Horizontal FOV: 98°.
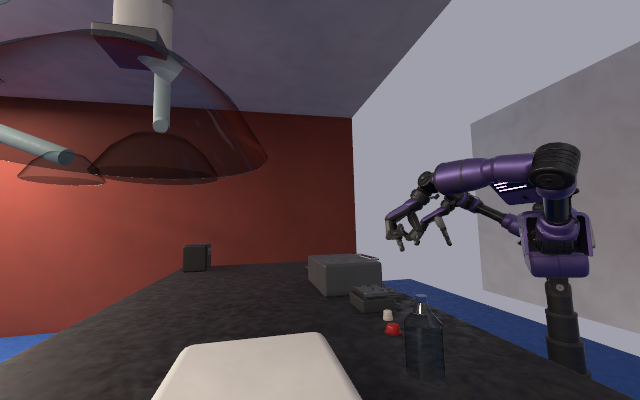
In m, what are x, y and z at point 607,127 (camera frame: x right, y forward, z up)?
(3.666, 3.562, 0.924)

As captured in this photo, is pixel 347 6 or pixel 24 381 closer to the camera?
pixel 24 381

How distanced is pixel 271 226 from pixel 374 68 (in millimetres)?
2722

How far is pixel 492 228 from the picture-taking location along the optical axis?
532.0cm

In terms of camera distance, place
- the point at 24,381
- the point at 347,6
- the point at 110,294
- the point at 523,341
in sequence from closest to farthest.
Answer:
the point at 24,381
the point at 347,6
the point at 523,341
the point at 110,294

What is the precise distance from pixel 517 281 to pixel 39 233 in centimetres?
736.9

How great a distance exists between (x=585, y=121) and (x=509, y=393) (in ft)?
15.313

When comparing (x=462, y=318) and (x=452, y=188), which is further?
(x=462, y=318)

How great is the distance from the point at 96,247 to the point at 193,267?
7.210 feet

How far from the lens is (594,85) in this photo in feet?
12.133

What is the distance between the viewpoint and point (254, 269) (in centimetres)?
291.6

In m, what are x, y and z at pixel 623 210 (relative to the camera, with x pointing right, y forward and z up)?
(3.703, 3.409, -0.128)

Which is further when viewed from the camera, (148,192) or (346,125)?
(346,125)

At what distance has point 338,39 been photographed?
2873mm

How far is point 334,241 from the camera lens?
15.410 ft

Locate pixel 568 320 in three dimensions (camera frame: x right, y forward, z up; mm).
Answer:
(1226, 1378, -594)

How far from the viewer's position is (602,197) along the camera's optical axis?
361.7cm

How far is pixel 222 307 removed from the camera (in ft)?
5.070

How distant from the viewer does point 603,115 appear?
3603mm

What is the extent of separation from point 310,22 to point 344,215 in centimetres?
293.8

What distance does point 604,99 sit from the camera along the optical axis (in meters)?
3.592

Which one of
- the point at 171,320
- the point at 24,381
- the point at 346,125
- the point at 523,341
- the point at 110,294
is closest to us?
the point at 24,381

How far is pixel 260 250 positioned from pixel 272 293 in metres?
2.666
